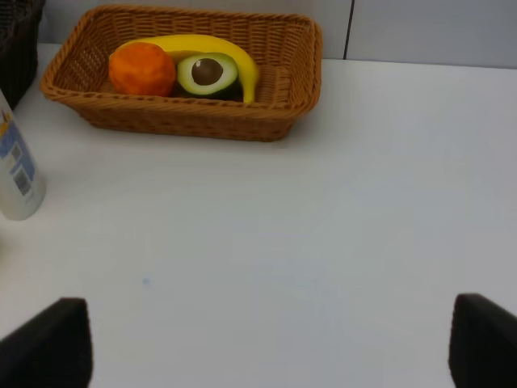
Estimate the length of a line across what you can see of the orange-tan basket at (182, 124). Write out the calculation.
Real span ≈ 30.0 cm
Opposite edges: (49, 65), (320, 80)
Span in the image = √((320 - 49)² + (80 - 65)²) = 271 px
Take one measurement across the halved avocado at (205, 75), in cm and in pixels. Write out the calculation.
Real span ≈ 7.3 cm
Opposite edges: (177, 75), (237, 75)
Span in the image = 237 - 177 = 60 px
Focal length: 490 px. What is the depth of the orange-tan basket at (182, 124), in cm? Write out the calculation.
Distance = focal length × real span / span in the image = 490 × 30.0 / 271 = 54.2 cm
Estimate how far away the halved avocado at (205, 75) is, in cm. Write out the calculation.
Distance = focal length × real span / span in the image = 490 × 7.3 / 60 = 59.6 cm
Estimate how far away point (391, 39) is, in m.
0.655
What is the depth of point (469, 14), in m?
0.620
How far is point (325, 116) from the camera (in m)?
0.596
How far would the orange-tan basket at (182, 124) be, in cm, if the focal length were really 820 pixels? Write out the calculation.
Distance = focal length × real span / span in the image = 820 × 30.0 / 271 = 90.8 cm
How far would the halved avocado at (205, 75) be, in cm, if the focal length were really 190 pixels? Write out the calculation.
Distance = focal length × real span / span in the image = 190 × 7.3 / 60 = 23.1 cm
